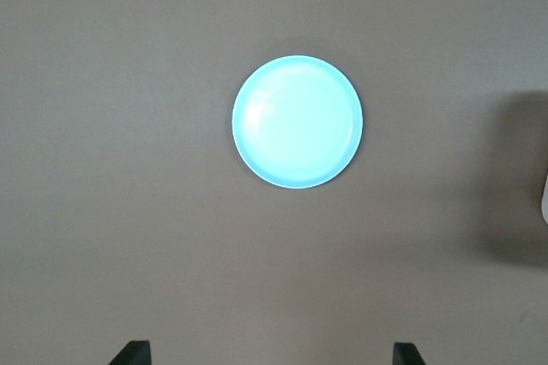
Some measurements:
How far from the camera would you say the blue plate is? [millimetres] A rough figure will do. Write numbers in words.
Five hundred eighty-seven millimetres.
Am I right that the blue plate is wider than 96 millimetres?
Yes.
